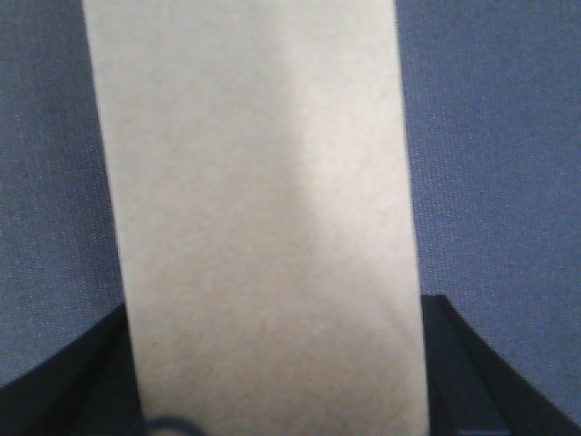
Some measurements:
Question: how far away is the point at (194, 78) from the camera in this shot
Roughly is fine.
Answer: 3 inches.

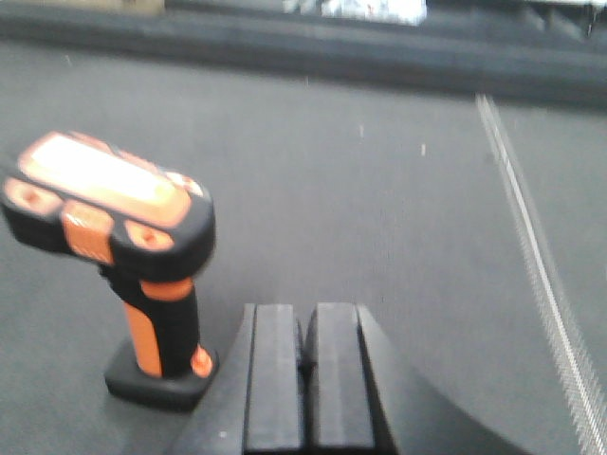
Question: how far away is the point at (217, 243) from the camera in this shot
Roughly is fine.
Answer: 19 inches.

